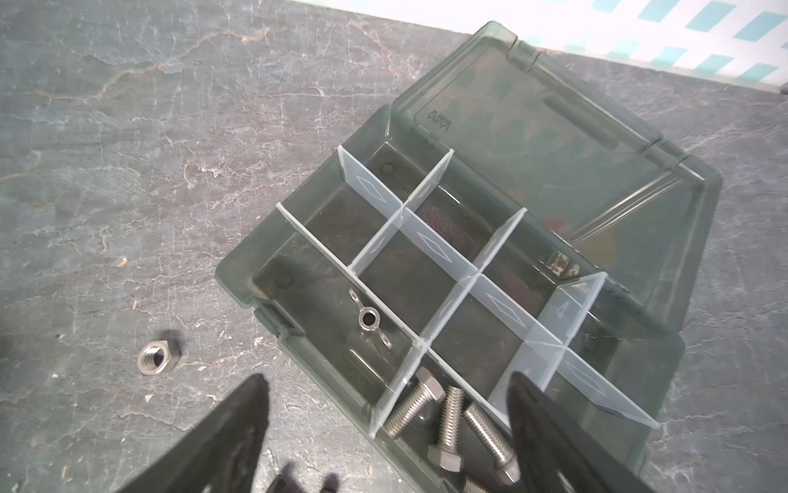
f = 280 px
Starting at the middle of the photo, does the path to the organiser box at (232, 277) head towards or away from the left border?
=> towards
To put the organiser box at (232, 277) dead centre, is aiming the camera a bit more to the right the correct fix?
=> no
